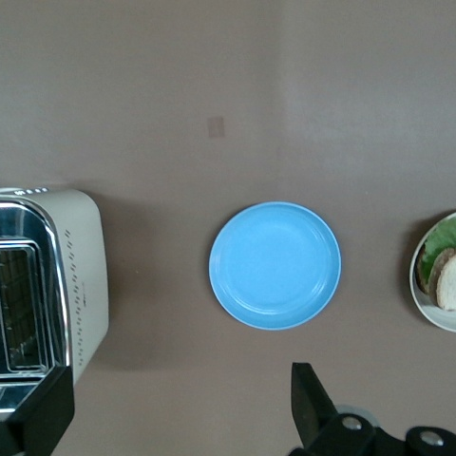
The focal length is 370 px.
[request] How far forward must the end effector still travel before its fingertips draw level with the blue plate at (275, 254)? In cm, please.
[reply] 40.1 centimetres or so.
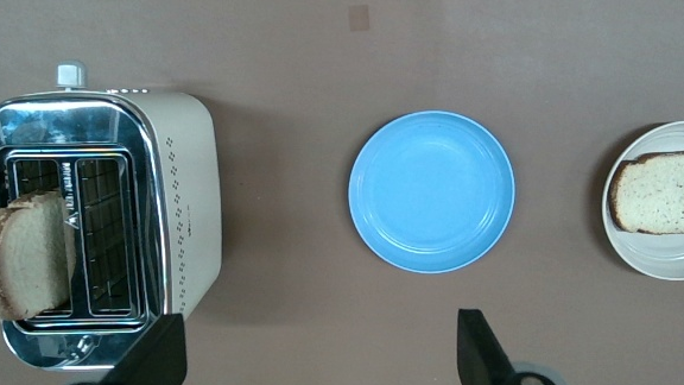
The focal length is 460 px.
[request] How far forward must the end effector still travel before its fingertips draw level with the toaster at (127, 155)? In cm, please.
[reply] 22.3 centimetres or so.
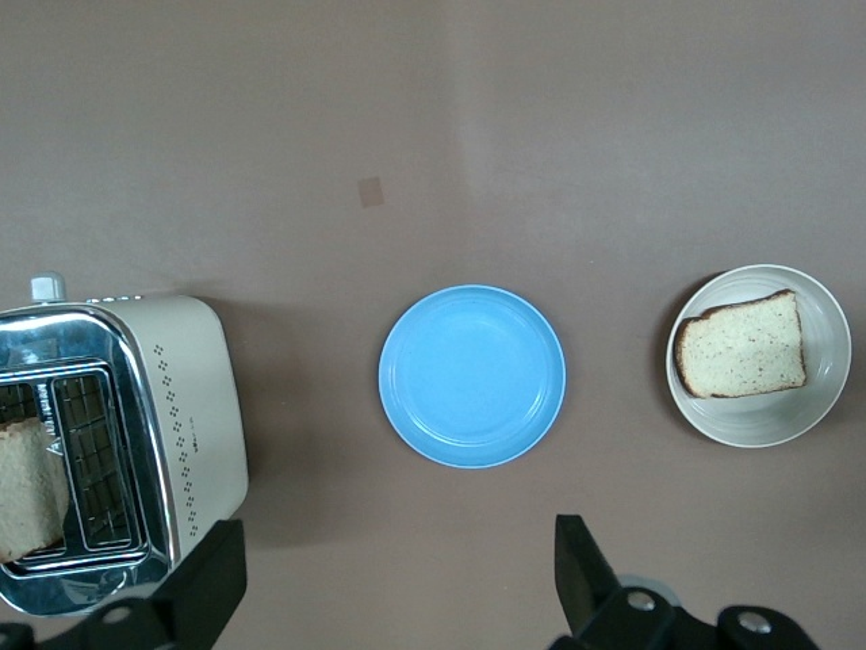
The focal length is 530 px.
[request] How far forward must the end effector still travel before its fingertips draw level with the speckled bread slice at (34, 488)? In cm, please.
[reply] 23.8 centimetres or so.
